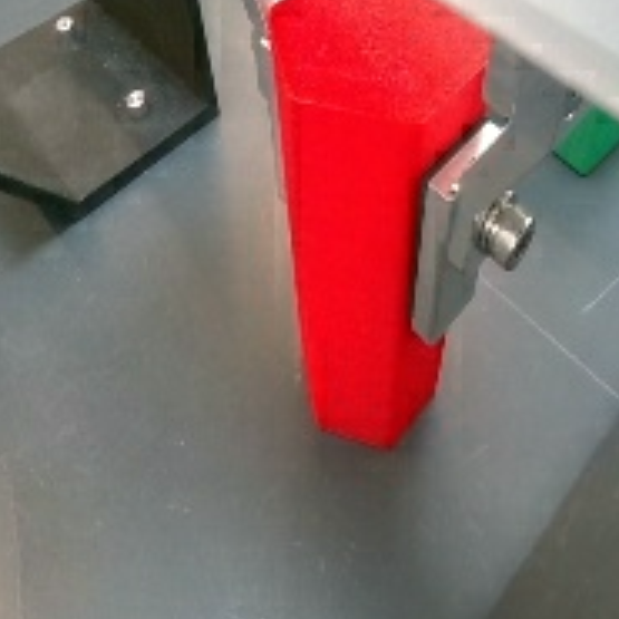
Operator: What is the distance between the spot at (419,466) and the spot at (583,292), measured point to point, in inches?
Robot: ~3.5 in
Operator: Roughly how far is the spot at (1,128) from the spot at (393,182) in the actual scene, in inches?
Robot: ~8.2 in
Operator: What depth does the camera see the spot at (587,523) at, in inches?
Robot: ~5.5 in
Operator: Tell me the distance between the camera and the spot at (583,292). (in inches)
Robot: ~7.9 in
